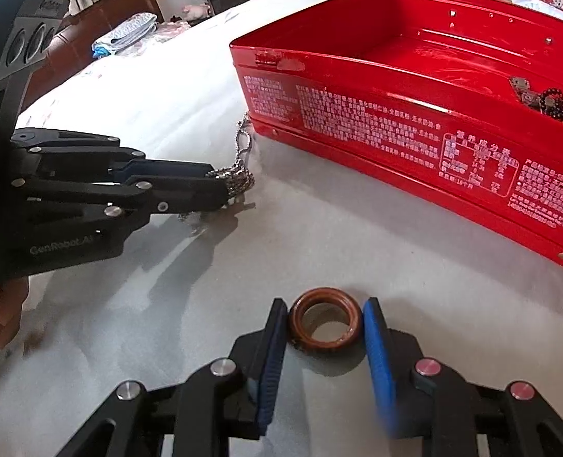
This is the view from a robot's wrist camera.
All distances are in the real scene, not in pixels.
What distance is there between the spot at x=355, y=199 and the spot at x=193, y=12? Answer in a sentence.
From the spot at x=355, y=199 to the spot at x=193, y=12 it is 111.5 in.

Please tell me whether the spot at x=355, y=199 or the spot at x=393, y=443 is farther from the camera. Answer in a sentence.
Comparing the spot at x=355, y=199 with the spot at x=393, y=443, the object at greater depth is the spot at x=355, y=199.

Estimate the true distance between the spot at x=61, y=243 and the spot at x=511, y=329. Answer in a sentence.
Going straight from the spot at x=61, y=243 to the spot at x=511, y=329 covers 6.8 in.

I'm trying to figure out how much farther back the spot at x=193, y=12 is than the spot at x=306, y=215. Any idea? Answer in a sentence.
With the spot at x=306, y=215 set to zero depth, the spot at x=193, y=12 sits at 79.0 in.

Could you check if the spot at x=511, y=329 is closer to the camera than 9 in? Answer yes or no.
Yes

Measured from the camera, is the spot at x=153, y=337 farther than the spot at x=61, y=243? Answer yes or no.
Yes

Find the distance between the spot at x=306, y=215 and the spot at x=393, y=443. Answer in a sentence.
distance from the spot at x=306, y=215 to the spot at x=393, y=443 is roughly 4.4 in

